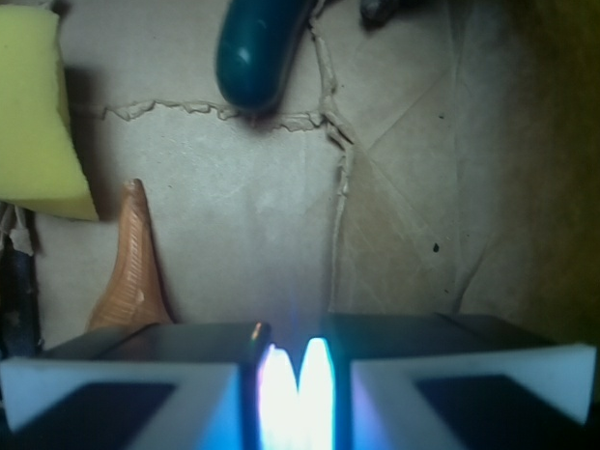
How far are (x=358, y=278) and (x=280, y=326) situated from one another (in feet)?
0.11

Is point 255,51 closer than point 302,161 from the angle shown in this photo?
Yes

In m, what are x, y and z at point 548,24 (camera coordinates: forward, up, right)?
(0.096, 0.066, 0.082)

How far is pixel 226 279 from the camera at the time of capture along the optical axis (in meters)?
0.11

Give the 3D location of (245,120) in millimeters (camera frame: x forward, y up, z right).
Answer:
(113, 38, -19)

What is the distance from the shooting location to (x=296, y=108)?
11.5cm

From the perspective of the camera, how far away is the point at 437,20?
0.12m

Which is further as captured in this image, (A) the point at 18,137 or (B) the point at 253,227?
(B) the point at 253,227

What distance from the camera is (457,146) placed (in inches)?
4.90

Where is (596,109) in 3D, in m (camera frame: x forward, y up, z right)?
(0.087, 0.034, 0.088)

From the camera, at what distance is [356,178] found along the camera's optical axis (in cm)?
11.9

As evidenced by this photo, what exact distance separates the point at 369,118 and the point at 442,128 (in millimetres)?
30

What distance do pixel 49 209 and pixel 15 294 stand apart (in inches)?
1.56

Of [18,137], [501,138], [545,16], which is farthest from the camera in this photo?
[501,138]

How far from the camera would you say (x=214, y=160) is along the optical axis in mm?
112

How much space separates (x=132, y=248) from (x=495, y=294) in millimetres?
127

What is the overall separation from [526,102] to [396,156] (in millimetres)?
49

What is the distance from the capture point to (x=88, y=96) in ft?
0.35

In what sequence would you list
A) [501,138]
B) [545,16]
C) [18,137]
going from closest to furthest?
[18,137], [545,16], [501,138]

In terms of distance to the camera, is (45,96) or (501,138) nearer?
(45,96)

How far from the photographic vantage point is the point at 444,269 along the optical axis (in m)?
0.13

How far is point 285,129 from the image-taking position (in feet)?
0.38

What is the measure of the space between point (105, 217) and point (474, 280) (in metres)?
0.14
